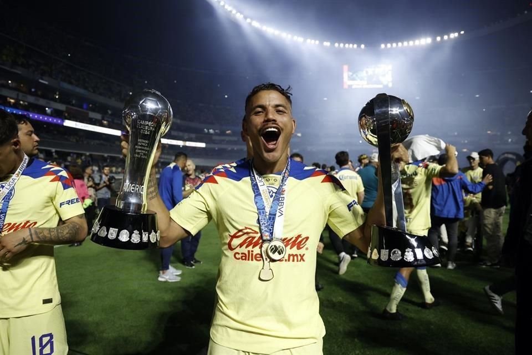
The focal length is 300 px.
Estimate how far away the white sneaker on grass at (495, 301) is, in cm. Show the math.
Opposite edges: (486, 285), (503, 312)
Real size ~ 41.1 cm
Size in the image = sqrt((503 - 486)**2 + (312 - 285)**2) = 32 px
Distance from the camera = focal length * real size / size in the image = 300 * 41.1 / 32 = 385.3 cm
